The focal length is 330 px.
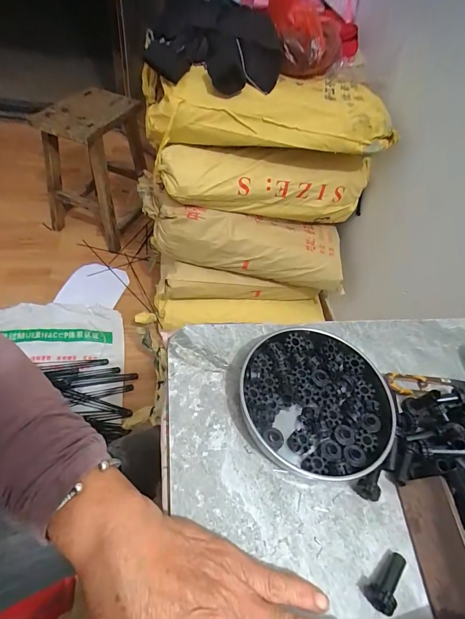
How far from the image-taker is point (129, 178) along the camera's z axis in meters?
1.697

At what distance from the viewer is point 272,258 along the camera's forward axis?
1.042 metres

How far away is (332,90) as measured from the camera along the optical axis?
88.6 cm

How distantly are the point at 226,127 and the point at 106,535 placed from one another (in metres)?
0.848

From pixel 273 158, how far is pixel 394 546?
2.906 ft

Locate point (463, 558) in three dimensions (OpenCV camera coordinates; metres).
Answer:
(0.165, 0.178, 0.238)

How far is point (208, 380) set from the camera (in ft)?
1.058

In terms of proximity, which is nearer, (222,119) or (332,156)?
(222,119)

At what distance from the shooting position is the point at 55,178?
1.526 meters

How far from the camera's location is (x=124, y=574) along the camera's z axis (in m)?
0.194

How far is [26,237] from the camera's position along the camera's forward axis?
5.123ft

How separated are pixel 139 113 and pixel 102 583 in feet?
5.181

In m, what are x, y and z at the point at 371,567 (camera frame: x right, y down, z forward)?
(0.102, 0.189, 0.244)

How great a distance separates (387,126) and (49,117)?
1.227 m

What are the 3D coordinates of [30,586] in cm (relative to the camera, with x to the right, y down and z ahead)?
(-22.1, 30.3, 36.4)

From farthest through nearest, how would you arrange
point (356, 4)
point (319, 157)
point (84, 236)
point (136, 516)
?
point (84, 236) > point (356, 4) > point (319, 157) > point (136, 516)

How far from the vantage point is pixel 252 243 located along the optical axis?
40.13 inches

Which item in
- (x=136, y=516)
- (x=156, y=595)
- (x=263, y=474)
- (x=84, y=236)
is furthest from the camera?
(x=84, y=236)

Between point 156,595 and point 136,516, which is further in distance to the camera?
point 136,516

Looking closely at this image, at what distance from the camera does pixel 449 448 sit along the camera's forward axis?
293 millimetres

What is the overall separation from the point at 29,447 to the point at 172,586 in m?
0.125

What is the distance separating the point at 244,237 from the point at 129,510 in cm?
87.4
